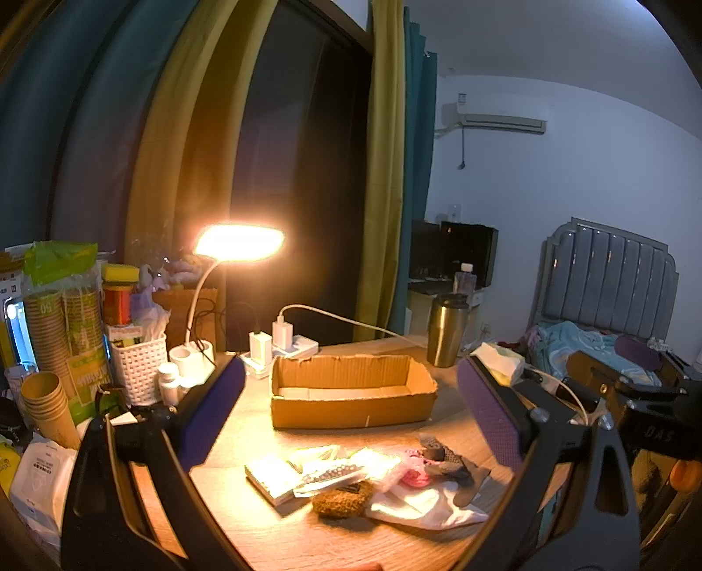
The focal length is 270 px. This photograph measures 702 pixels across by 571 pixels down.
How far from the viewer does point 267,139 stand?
0.976 metres

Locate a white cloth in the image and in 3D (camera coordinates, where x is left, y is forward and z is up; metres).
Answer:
[421,505], at (-0.080, 0.210, -0.242)

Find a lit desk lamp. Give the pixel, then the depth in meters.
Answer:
(237, 242), 0.315 meters

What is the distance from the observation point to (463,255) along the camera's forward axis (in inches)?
73.02

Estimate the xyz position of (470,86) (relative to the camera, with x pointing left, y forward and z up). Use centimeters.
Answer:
(-110.6, 176.4, 178.6)

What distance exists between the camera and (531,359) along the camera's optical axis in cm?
133.9

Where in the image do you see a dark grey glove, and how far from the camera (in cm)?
(456, 466), 24.9 cm

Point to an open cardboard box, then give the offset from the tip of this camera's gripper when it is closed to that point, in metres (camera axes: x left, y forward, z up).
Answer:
(351,409), offset (-0.004, 0.227, -0.145)

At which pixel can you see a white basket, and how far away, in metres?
(141, 369), 0.304 metres

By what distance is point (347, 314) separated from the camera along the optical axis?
1224mm

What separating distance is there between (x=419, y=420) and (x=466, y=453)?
10.2 cm

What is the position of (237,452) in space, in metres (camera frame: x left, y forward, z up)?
(0.151, 0.290, -0.228)

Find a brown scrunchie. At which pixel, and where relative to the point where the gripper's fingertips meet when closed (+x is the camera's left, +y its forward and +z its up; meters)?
(342, 501), offset (0.006, 0.082, -0.192)

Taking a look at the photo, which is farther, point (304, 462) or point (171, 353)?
point (171, 353)

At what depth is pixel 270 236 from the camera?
37.1 centimetres

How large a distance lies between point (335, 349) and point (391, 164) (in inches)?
32.35

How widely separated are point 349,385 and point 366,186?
86.5 cm

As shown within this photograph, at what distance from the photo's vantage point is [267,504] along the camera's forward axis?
0.709 feet

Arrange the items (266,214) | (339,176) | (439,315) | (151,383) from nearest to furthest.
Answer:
1. (151,383)
2. (439,315)
3. (266,214)
4. (339,176)

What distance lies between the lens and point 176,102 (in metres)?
0.402

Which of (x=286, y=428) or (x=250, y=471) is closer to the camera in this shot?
(x=250, y=471)

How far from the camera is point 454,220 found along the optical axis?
2047mm

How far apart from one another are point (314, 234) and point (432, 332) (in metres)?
0.710
